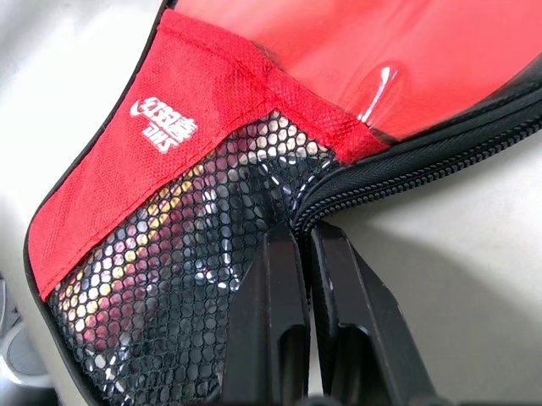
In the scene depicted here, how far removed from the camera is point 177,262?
10.6 cm

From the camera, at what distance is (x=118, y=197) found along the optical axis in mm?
120

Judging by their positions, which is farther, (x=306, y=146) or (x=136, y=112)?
(x=136, y=112)

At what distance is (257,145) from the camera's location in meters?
0.103

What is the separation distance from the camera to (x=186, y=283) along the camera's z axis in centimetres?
10.3

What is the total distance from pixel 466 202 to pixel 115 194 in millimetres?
114

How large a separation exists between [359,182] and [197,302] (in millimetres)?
58

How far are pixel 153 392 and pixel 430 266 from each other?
0.279 feet

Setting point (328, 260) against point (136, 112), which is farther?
point (136, 112)

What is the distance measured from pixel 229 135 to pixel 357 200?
47 mm

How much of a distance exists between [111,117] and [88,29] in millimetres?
116

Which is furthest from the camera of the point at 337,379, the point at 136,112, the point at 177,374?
the point at 136,112

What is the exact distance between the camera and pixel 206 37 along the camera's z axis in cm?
12.3

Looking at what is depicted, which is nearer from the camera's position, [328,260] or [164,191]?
[328,260]

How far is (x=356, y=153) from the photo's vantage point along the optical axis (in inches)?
3.44

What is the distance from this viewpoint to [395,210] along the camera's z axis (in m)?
0.101

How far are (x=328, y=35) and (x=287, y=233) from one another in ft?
0.243

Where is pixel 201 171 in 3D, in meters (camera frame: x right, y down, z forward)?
(-0.021, -0.010, 0.108)

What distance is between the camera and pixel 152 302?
0.105 m

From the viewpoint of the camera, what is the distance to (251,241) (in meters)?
0.100

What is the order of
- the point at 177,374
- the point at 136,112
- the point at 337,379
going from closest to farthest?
the point at 337,379, the point at 177,374, the point at 136,112

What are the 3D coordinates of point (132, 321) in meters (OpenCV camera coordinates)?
(-0.042, 0.037, 0.105)

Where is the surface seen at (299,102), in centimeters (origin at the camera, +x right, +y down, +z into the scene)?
(1.0, -3.0, 10.0)
